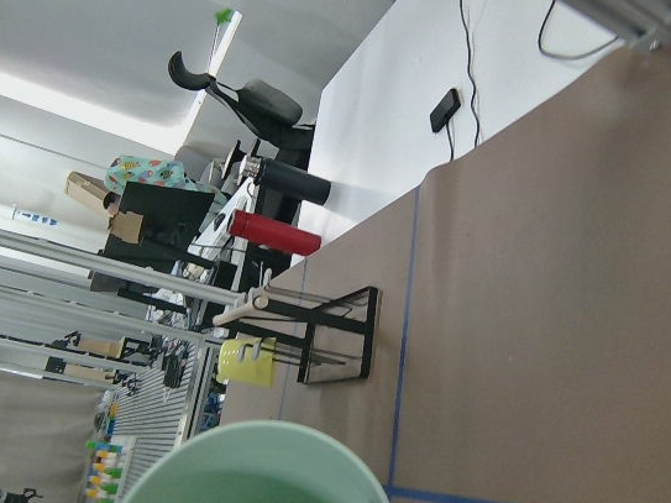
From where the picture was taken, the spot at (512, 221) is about 60.8 centimeters away.
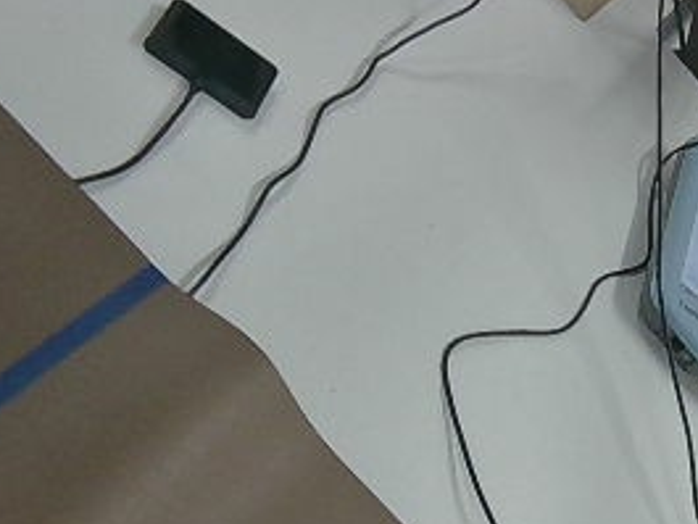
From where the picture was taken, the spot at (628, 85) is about 101.7 centimeters away.
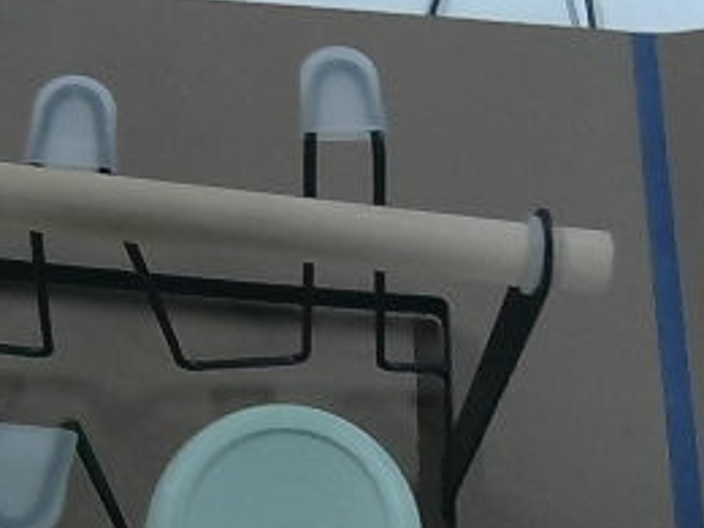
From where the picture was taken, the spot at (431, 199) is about 47.8 centimeters away.
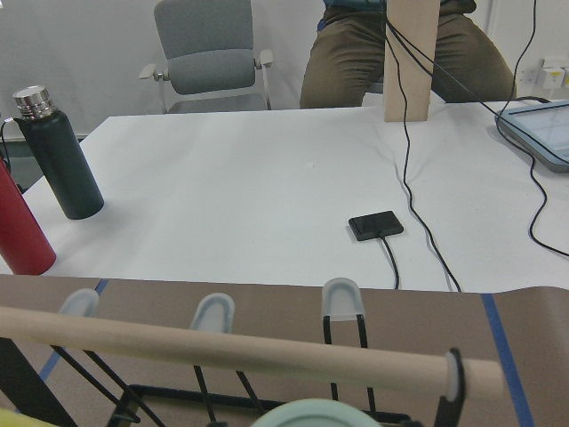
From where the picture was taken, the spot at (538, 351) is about 34.1 centimeters away.
